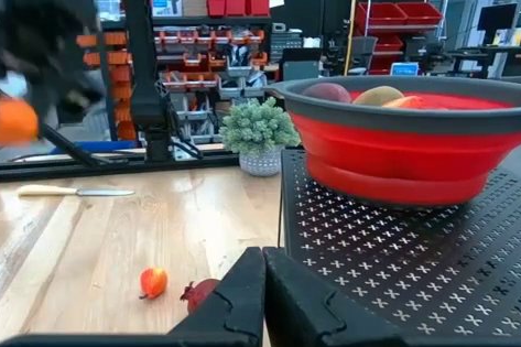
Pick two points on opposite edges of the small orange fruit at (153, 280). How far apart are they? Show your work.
Real span ≈ 3.2 cm
Edges: (153, 268), (153, 297)
Span in the image = 297 - 268 = 29 px
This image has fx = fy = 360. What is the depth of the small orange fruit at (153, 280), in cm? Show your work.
Distance = focal length × real span / span in the image = 360 × 3.2 / 29 = 39.7 cm
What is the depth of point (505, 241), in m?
0.226
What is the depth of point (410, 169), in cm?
23.4
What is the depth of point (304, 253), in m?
0.220
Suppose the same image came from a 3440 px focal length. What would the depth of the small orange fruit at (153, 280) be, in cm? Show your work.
Distance = focal length × real span / span in the image = 3440 × 3.2 / 29 = 379.6 cm
